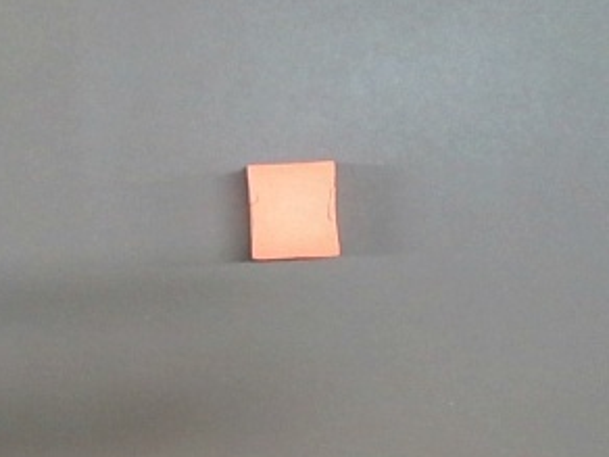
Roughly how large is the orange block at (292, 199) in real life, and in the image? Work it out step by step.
True size ≈ 6.3 cm
Edge pixels: (290, 164), (296, 258)
Size in pixels = sqrt((296 - 290)^2 + (258 - 164)^2) = 94 px
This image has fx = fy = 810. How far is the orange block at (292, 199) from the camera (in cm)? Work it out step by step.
Depth = focal length * true size / size in pixels = 810 * 6.3 / 94 = 54.3 cm
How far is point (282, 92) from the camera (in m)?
0.581
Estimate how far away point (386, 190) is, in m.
0.591
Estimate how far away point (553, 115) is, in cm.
57.6
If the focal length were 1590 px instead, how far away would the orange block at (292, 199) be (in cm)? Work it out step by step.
Depth = focal length * true size / size in pixels = 1590 * 6.3 / 94 = 106.6 cm
